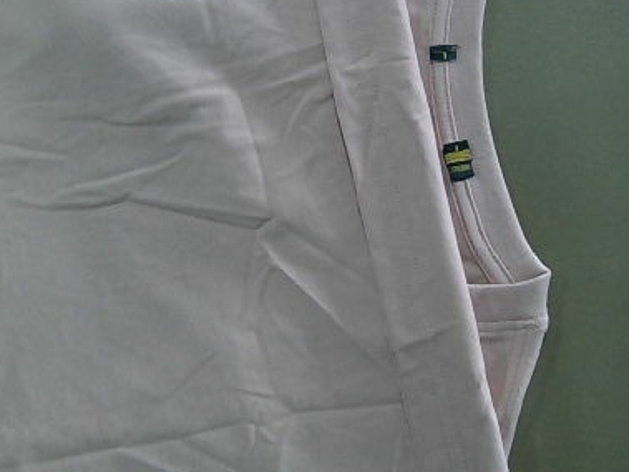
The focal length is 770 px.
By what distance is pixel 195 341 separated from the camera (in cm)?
36.5

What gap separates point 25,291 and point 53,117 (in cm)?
8.6

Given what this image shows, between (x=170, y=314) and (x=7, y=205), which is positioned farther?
(x=7, y=205)

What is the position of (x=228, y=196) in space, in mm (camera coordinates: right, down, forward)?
(-40, -18, 366)

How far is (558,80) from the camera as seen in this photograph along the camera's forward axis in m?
0.332

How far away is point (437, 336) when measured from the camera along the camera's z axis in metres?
0.334

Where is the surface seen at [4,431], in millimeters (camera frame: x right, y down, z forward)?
(-148, 93, 388)

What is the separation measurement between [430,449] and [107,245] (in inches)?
7.10

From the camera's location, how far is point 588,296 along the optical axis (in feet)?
1.054

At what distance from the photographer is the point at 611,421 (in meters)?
0.314

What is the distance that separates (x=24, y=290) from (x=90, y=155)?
73 mm

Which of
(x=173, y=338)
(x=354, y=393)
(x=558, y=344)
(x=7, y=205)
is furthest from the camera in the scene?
(x=7, y=205)

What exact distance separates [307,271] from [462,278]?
71mm

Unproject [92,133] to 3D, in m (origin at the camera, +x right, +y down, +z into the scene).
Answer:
(-0.107, -0.050, 0.388)

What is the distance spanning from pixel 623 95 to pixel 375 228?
0.407 feet

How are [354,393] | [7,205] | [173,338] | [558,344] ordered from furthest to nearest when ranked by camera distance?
[7,205], [173,338], [354,393], [558,344]

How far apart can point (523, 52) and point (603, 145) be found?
0.055 meters

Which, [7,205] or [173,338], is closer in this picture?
[173,338]

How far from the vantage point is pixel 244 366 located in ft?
1.175

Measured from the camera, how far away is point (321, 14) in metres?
0.359

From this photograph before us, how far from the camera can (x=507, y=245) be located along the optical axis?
0.332 meters

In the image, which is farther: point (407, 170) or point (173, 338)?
point (173, 338)

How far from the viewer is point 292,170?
0.359 m
